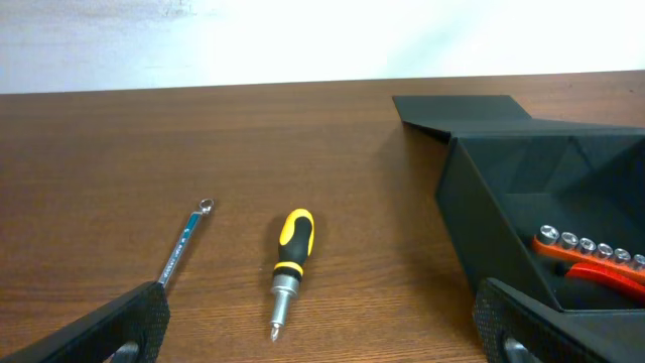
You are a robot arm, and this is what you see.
Depth comparison between the surface at column 601, row 194 and the surface at column 321, row 333: which is farther?
1. the surface at column 601, row 194
2. the surface at column 321, row 333
1. the surface at column 601, row 194
Who's closer to the camera, the surface at column 345, row 339 or the surface at column 520, row 217?
1. the surface at column 345, row 339
2. the surface at column 520, row 217
1. the surface at column 345, row 339
Hey, which is nearer the camera, the surface at column 67, row 18 or the surface at column 46, row 189?
1. the surface at column 67, row 18
2. the surface at column 46, row 189
2. the surface at column 46, row 189
What's the distance between the surface at column 520, row 217 and the surface at column 612, row 326?
1. 0.340 m
2. 0.164 m
3. 0.706 m
4. 0.079 m
2. 0.164 m
What distance separates the surface at column 46, row 189 from the surface at column 67, row 18?
1. 0.286 m
2. 0.456 m
3. 0.725 m
4. 0.180 m
1. 0.286 m
What's the range from the camera to the surface at column 612, row 326?
1. 0.117 m
2. 0.189 m
2. 0.189 m
